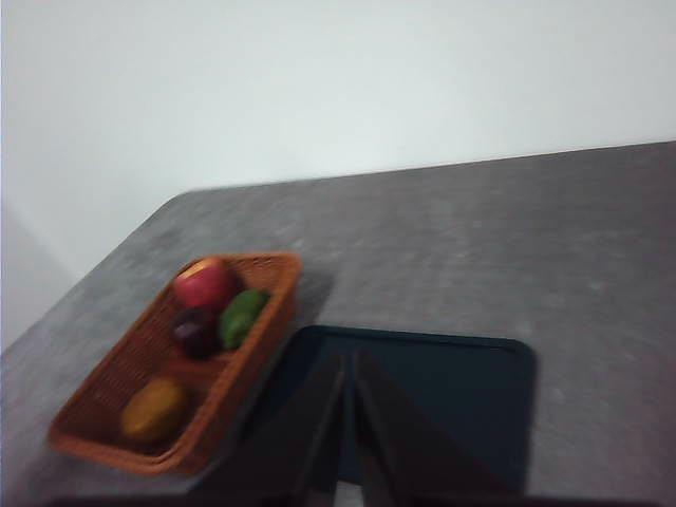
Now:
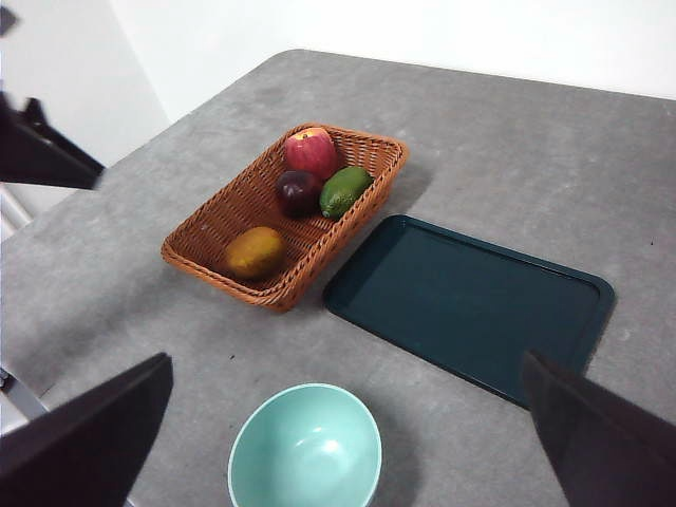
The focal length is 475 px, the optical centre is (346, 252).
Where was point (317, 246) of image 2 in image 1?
[218, 385]
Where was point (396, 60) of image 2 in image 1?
[283, 179]
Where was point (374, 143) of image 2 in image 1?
[266, 260]
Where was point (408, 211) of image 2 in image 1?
[316, 320]
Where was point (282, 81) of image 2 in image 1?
[177, 223]
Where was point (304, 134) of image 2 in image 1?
[194, 269]
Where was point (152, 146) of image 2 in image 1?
[45, 320]
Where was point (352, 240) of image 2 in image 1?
[264, 366]
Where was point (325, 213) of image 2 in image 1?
[228, 345]
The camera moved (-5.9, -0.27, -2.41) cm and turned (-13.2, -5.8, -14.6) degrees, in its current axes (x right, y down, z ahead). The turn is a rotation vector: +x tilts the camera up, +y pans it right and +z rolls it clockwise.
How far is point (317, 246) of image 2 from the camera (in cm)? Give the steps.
Match in image 1: (218, 385)
Lens distortion: small
With the camera's turn undone = (218, 385) rotated by (13.2, 5.8, 14.6) degrees = (257, 243)
Disparity in x = 257 − 317 = -60 px
Pixels from centre = 257 − 346 = -89 px
Depth = (focal length × move right − pixels from centre × move ahead) / disparity = (475 × (-5.9) − (-89) × (-2.41)) / (-60) = (-2802.5 − 214.49) / (-60) = -3016.99 / (-60) = 50.3 cm
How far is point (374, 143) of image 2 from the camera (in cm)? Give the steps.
Match in image 1: (266, 260)
Lens distortion: small
With the camera's turn undone = (266, 260) rotated by (13.2, 5.8, 14.6) degrees = (328, 136)
Disparity in x = 328 − 374 = -46 px
Pixels from centre = 328 − 346 = -18 px
Depth = (focal length × move right − pixels from centre × move ahead) / disparity = (475 × (-5.9) − (-18) × (-2.41)) / (-46) = (-2802.5 − 43.38) / (-46) = -2845.88 / (-46) = 61.9 cm
